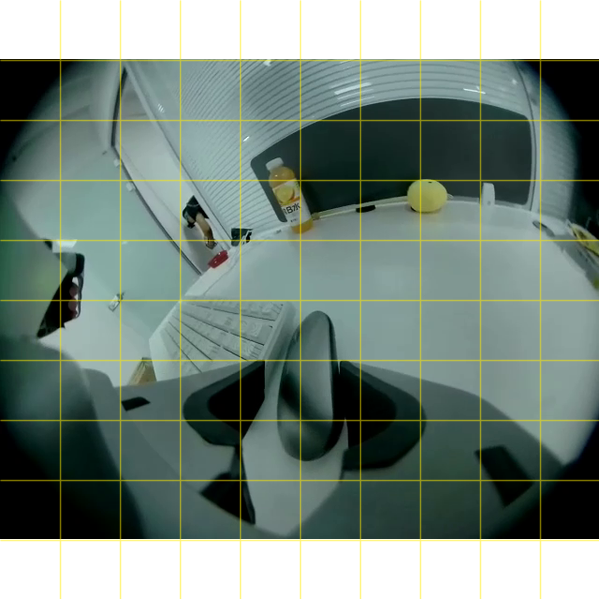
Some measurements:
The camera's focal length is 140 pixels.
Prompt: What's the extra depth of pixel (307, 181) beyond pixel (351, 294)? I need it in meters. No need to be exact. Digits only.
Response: 0.16

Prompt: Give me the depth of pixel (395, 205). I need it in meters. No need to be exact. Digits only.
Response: 0.27

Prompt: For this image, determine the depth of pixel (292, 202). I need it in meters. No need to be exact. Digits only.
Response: 0.31

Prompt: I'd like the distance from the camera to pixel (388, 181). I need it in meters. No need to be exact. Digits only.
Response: 0.24

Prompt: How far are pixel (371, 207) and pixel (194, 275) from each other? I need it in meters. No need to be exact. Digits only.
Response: 1.52

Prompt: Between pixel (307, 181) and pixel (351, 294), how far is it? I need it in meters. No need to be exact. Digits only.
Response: 0.35

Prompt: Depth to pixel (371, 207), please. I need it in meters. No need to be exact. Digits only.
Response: 0.30

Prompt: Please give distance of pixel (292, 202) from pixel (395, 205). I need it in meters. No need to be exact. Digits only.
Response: 0.25

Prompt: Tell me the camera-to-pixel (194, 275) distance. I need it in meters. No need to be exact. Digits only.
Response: 1.20

